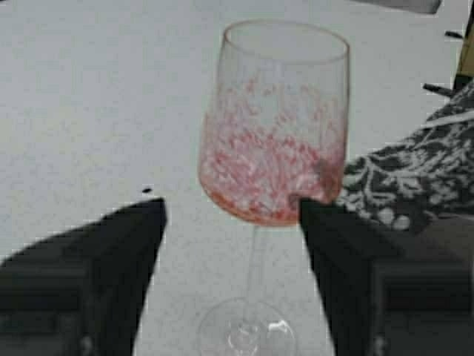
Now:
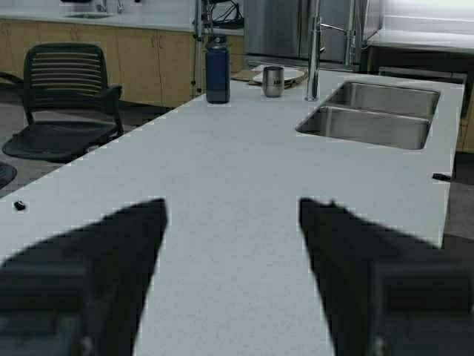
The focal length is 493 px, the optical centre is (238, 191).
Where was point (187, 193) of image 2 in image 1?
[180, 22]
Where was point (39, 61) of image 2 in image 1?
out of view
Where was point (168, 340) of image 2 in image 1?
[152, 123]
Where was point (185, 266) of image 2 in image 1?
[175, 72]
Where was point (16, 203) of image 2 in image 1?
out of view
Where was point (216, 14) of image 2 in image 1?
out of view
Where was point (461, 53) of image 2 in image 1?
out of view
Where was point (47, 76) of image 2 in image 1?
out of view
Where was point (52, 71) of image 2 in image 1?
out of view
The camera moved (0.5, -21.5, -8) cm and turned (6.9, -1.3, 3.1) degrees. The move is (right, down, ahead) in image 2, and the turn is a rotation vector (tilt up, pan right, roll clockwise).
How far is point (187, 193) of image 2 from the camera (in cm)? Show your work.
Match in image 1: (180, 22)
Lens distortion: small
Without the rotation = (180, 22) rotated by (-6.9, 1.3, -3.1) degrees = (186, 89)
Disparity in y = 89 - 193 = -104 px
Pixels from centre = 89 - 191 = -102 px
Depth = (focal length * move down - pixels from centre * move ahead) / disparity = (493 * (-21.5) - (-102) * (-8)) / (-104) = (-10599.5 - 816) / (-104) = -11415.5 / (-104) = 109.8 cm
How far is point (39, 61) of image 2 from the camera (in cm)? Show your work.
Match in image 1: out of view, so can't triangulate
Depth by eye: about 223.7 cm
